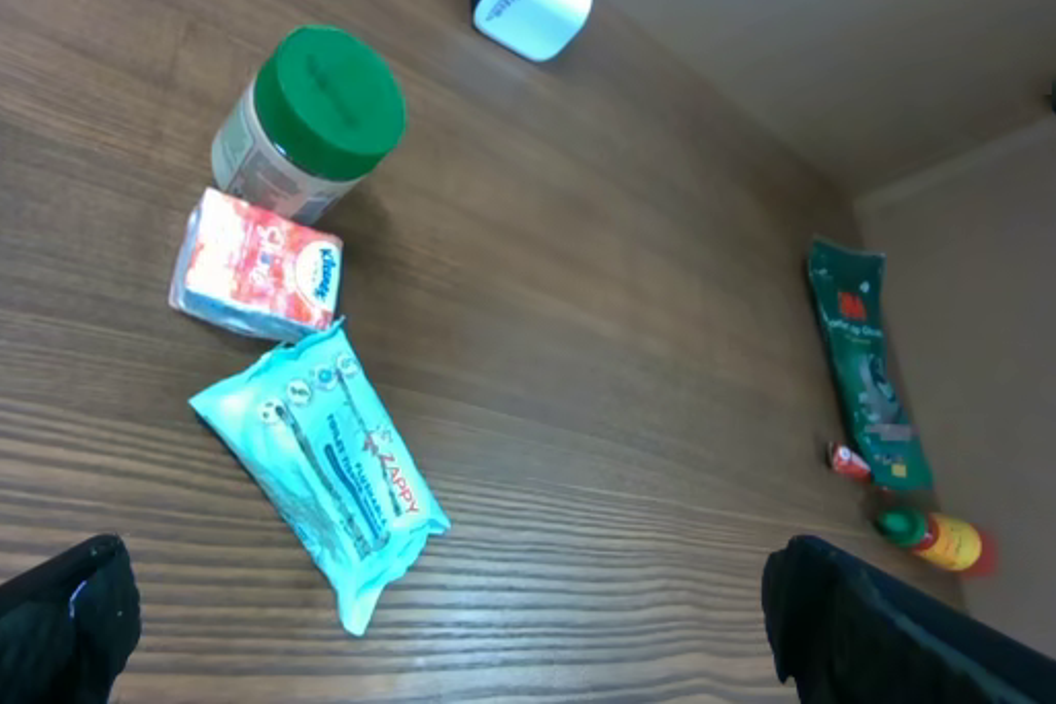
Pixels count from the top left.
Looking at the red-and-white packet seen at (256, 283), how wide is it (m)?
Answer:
Roughly 0.071 metres.
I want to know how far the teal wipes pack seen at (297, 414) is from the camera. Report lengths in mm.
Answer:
Around 292 millimetres.
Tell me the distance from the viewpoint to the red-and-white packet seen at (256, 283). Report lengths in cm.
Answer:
It's about 30.2 centimetres away.
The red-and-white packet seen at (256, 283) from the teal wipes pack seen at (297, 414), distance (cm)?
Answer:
Close to 6.3 centimetres.
